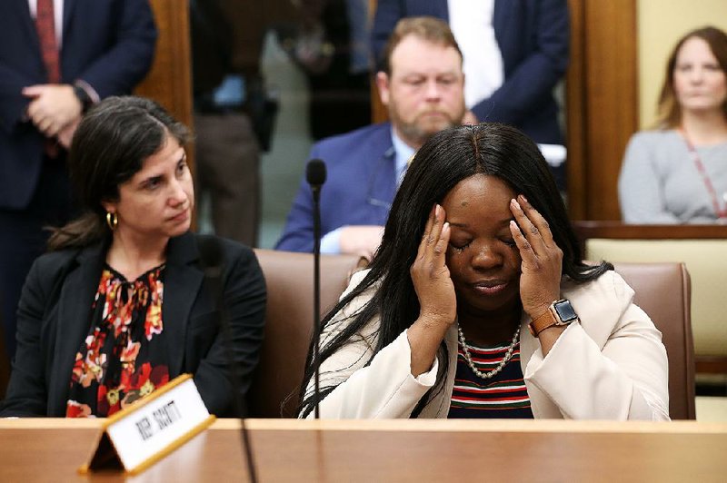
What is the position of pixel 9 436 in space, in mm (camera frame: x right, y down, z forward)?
(-514, 283, 3166)

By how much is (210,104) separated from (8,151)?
2066mm

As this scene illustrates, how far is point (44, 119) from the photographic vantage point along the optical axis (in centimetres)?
739

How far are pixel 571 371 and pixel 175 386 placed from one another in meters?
1.03

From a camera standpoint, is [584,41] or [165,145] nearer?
[165,145]

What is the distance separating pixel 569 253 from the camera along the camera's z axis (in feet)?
13.9

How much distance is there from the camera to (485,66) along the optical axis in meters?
8.27

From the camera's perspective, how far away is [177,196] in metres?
5.40

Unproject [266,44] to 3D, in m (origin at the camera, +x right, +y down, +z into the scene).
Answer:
(-0.42, -0.86, 9.52)

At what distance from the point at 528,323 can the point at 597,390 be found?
0.39 meters

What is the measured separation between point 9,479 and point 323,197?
4178mm

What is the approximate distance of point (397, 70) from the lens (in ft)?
24.1

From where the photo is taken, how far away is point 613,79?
8789mm

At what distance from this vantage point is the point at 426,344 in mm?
3937

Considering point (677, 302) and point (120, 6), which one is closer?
point (677, 302)

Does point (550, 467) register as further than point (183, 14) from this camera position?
No

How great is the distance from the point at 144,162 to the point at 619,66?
3.76 metres

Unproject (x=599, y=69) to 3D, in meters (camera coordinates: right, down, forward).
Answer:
(0.95, -0.69, 8.80)

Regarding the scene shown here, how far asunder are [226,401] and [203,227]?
4612 millimetres

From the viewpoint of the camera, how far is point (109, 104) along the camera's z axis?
5469 mm

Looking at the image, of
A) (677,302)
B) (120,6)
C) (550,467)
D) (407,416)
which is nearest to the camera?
(550,467)

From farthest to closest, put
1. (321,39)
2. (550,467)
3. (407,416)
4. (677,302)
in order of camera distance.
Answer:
(321,39) > (677,302) > (407,416) > (550,467)

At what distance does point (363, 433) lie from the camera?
308 centimetres
